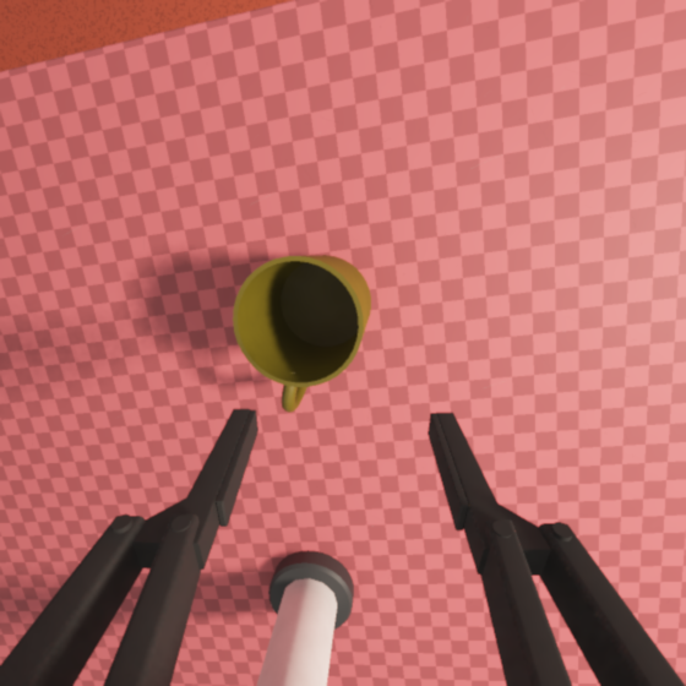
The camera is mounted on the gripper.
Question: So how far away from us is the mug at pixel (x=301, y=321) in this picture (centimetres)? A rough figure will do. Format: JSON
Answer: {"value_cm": 34}

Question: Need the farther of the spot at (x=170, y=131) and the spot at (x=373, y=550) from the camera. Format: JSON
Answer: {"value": "spot at (x=373, y=550)"}

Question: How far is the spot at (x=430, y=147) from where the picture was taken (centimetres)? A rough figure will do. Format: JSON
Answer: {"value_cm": 30}

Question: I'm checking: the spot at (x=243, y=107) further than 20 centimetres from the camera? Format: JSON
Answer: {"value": true}

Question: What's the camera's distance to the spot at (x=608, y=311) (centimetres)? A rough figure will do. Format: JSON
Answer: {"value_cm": 31}

